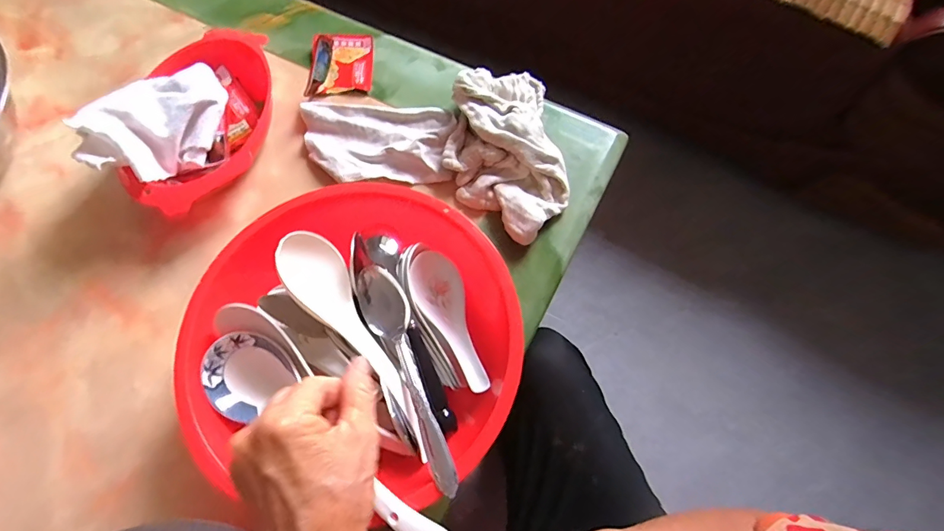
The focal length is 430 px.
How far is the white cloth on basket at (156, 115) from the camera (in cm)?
41.7
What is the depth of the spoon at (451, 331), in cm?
36.5
